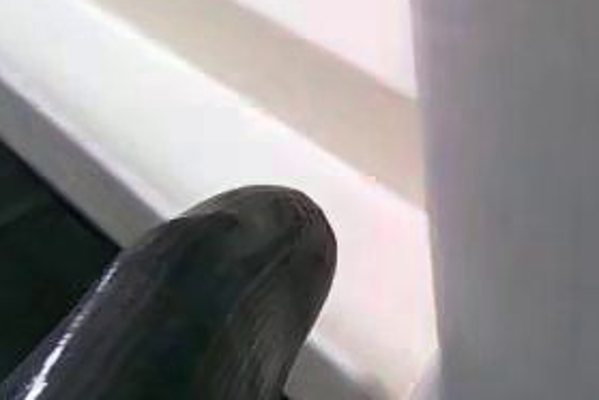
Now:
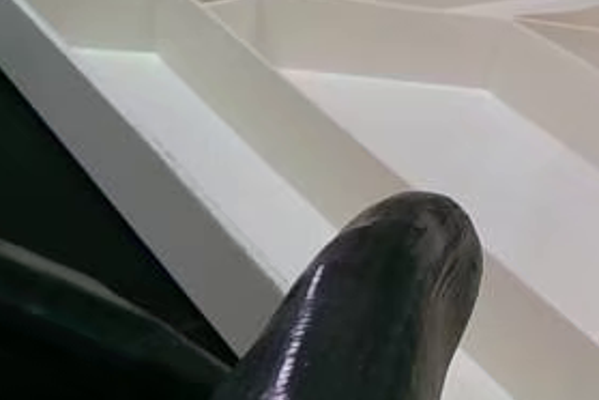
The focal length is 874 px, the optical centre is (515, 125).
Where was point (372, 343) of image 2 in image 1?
on the gripper
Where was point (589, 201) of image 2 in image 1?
out of view
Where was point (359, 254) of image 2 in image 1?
on the gripper
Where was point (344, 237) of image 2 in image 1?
on the gripper
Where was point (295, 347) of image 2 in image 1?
on the gripper
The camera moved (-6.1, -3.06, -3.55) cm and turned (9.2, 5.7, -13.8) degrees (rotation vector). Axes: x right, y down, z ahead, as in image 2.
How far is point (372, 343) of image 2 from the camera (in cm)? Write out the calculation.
In image 1: it moves with the camera, so can't triangulate
Depth ≈ 6.6 cm
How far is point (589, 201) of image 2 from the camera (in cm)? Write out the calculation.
In image 1: out of view, so can't triangulate
Depth ≈ 28.3 cm
